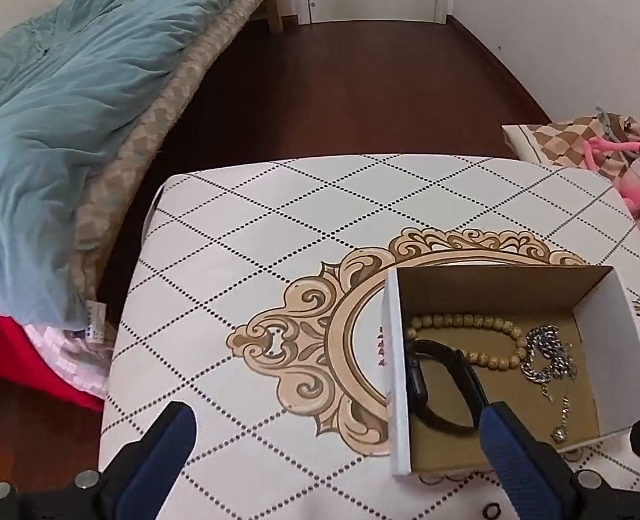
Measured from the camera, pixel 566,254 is 0.29 m away.
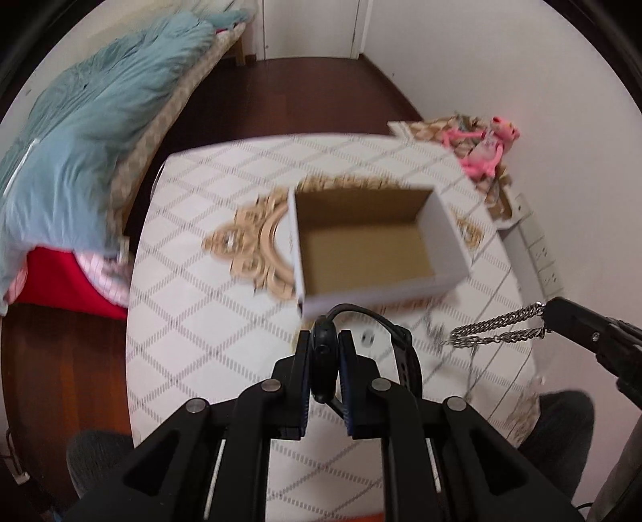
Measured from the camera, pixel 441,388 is 0.24 m away.
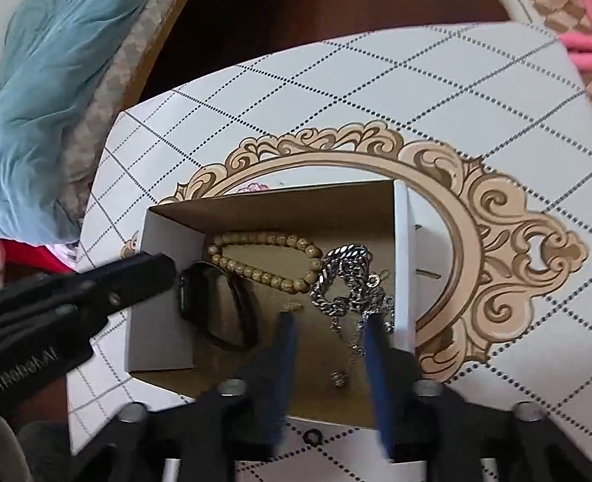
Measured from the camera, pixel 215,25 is 1.19 m away.
